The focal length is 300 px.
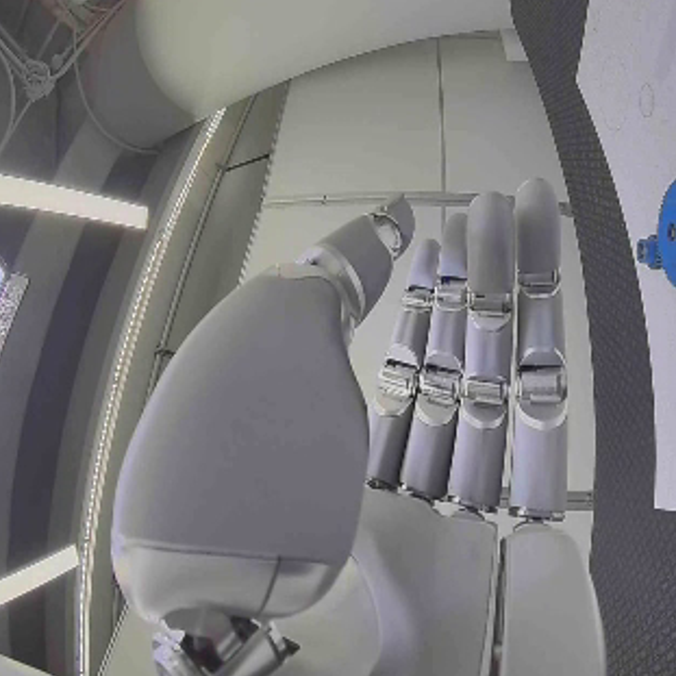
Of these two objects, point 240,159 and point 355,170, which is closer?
point 355,170

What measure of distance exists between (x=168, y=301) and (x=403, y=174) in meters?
1.415

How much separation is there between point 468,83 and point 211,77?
4.410 feet

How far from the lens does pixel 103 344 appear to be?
123.9 cm

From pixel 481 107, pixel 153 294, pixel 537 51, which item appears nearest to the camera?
pixel 537 51

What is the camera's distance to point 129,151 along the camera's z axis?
1.480 m

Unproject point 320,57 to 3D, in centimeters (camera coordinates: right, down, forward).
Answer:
(-9.3, -114.5, 124.5)

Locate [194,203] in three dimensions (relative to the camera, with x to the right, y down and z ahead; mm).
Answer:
(-962, -712, 1761)

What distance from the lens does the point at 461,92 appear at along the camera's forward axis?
1.155 meters

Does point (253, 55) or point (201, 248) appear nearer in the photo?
point (253, 55)

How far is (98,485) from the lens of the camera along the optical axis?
3.726ft

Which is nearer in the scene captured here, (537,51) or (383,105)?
(537,51)

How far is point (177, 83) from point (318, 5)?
84.7cm

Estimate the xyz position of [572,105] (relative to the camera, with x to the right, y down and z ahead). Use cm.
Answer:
(33.0, -25.7, 28.4)

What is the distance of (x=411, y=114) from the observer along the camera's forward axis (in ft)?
3.988

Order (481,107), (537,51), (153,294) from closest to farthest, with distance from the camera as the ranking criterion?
(537,51) → (481,107) → (153,294)

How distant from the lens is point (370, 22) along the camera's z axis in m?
1.079

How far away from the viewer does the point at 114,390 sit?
1.244 meters

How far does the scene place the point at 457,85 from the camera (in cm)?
117.2

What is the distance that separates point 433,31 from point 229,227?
56.88 inches

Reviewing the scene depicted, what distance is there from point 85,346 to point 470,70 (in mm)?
2361

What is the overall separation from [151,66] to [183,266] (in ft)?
3.197

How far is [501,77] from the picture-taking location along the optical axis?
43.54 inches
